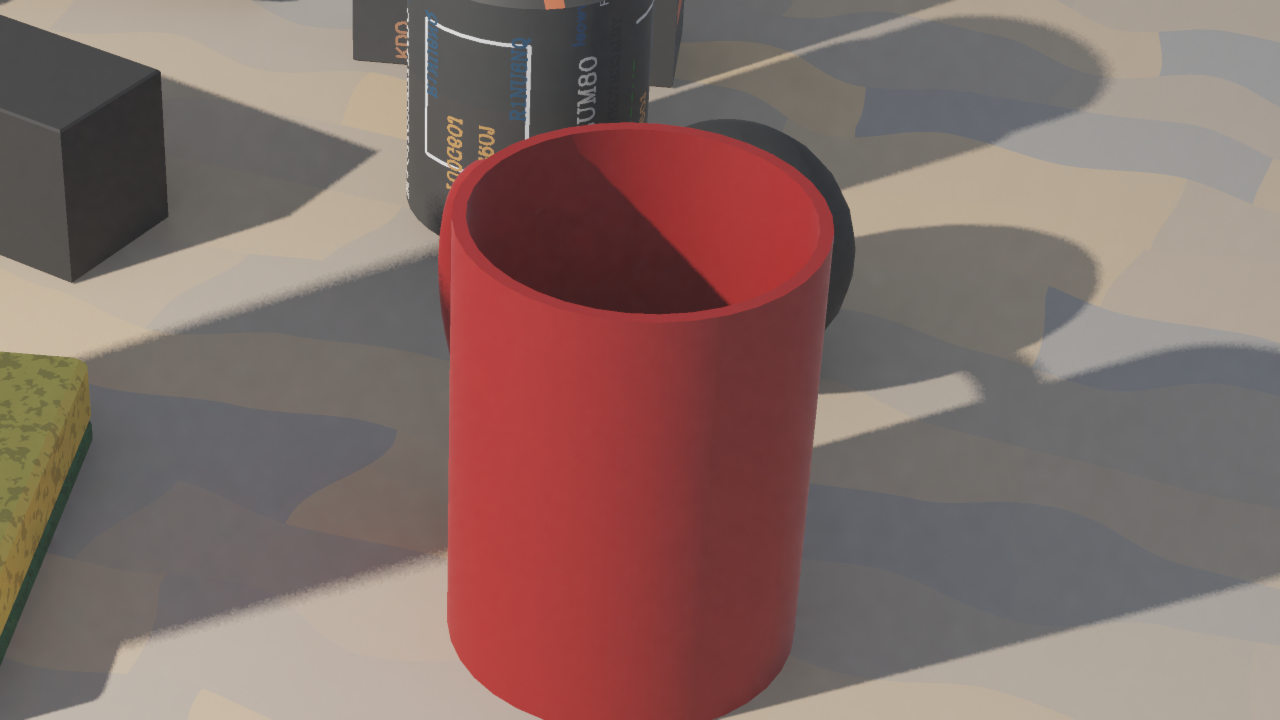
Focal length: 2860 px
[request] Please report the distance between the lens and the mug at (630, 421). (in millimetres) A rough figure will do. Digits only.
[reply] 586
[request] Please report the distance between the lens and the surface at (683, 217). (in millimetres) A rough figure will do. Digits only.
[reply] 648
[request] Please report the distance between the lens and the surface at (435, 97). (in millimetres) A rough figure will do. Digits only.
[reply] 768
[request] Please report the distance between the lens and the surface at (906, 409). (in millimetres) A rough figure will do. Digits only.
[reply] 742
